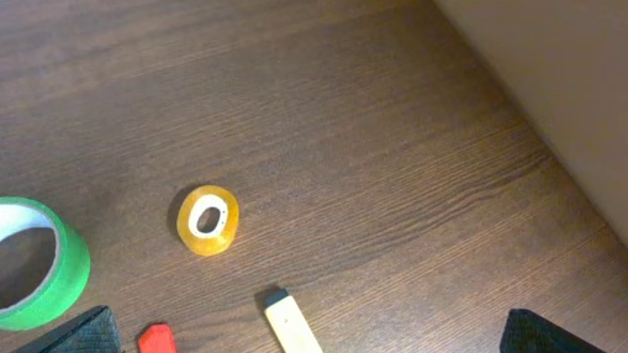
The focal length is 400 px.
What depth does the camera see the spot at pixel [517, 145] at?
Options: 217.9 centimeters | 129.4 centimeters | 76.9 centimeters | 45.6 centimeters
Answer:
45.6 centimeters
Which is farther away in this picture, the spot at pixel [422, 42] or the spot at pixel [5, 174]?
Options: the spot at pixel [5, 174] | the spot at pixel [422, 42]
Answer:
the spot at pixel [422, 42]
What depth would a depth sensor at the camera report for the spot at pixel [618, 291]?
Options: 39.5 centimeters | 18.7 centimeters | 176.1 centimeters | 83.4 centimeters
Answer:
39.5 centimeters
